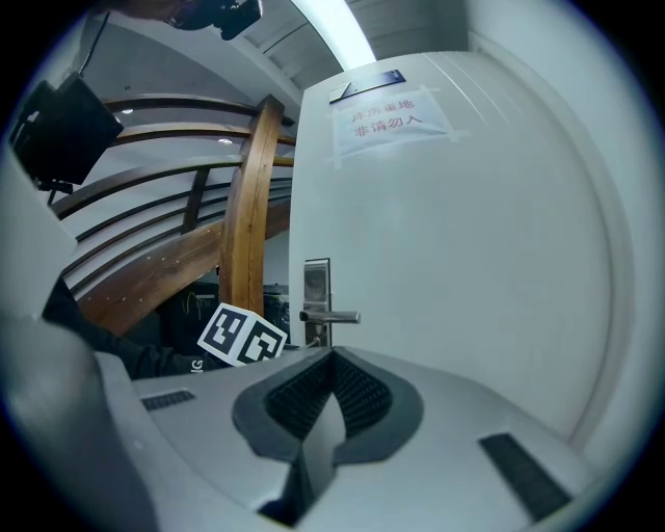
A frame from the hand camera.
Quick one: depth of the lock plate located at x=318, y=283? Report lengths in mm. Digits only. 364
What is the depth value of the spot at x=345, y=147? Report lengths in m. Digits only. 0.373
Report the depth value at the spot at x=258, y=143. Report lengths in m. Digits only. 0.635
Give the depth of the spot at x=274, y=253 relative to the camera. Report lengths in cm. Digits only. 210.9
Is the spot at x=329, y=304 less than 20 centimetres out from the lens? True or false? false
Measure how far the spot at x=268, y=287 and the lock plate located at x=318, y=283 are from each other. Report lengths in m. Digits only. 1.014
